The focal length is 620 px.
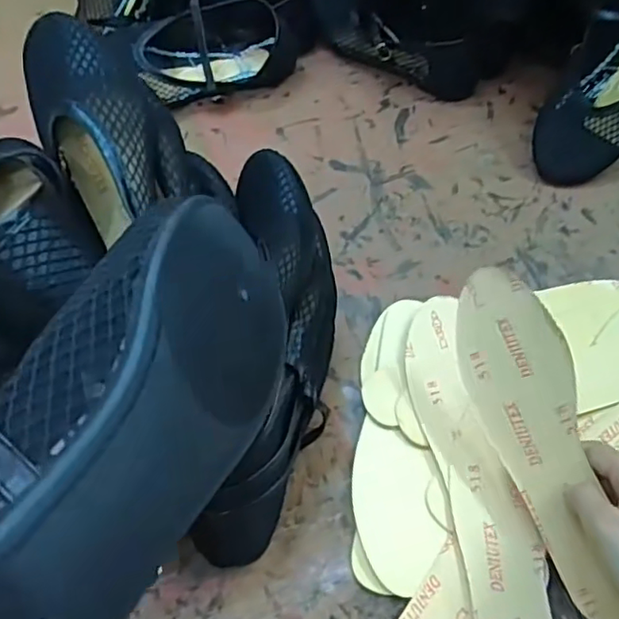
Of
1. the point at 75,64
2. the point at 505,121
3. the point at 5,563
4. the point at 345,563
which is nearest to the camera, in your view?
the point at 5,563

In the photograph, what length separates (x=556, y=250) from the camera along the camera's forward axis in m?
0.57

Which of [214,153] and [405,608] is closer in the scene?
[405,608]

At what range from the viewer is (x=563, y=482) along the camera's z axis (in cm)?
39.2

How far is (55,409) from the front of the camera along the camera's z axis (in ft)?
0.59

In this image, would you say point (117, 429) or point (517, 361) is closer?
point (117, 429)

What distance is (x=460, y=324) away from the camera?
447mm

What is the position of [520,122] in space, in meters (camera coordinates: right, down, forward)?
(0.229, -0.202, 0.667)

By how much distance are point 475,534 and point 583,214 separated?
334 millimetres

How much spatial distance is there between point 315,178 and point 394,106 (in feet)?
0.46

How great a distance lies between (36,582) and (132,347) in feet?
0.23

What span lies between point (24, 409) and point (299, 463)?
324mm

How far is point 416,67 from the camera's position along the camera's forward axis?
2.275 ft

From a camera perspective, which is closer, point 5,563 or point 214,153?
point 5,563

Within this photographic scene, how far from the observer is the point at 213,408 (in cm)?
22.1

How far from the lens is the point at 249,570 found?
1.464 feet

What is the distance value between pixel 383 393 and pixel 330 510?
0.10m

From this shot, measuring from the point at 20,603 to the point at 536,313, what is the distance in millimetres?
352

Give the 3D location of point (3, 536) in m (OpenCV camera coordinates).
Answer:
(-0.073, 0.054, 0.152)

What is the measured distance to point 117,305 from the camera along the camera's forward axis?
20.3cm

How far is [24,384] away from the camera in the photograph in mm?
184

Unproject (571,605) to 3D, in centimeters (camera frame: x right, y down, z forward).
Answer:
(17.1, 19.3, 39.4)

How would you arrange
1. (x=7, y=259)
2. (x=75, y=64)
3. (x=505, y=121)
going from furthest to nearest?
(x=505, y=121) → (x=75, y=64) → (x=7, y=259)
